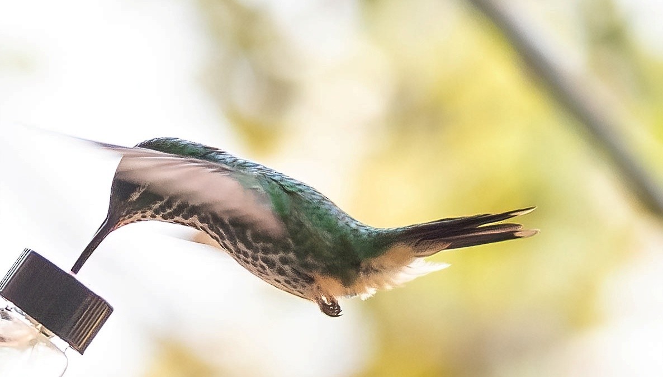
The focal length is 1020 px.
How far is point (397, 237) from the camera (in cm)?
24.4
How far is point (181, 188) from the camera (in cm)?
23.0
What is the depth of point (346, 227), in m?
0.25
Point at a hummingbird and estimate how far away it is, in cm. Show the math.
Location: (280, 224)
Opposite edges: (111, 184), (532, 234)
Apparent size = √((532 - 111)² + (234 - 184)²) = 424 px
Real size ≈ 9.9 cm
Depth = focal length · real size / apparent size = 1020 · 9.9 / 424 = 23.8 cm
